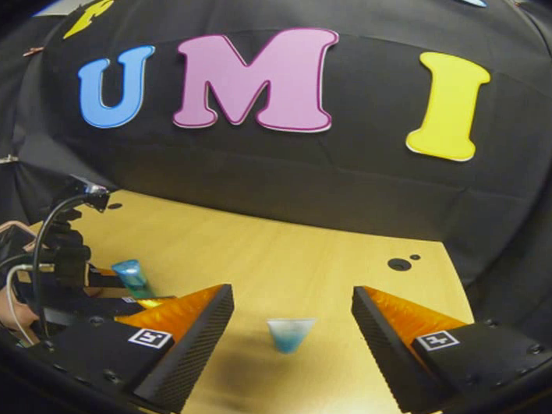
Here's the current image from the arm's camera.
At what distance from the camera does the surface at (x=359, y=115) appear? 0.42 metres.
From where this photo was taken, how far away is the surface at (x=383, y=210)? 0.52 metres.
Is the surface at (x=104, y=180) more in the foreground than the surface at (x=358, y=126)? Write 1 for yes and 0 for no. 0
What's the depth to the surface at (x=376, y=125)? 0.42 metres.
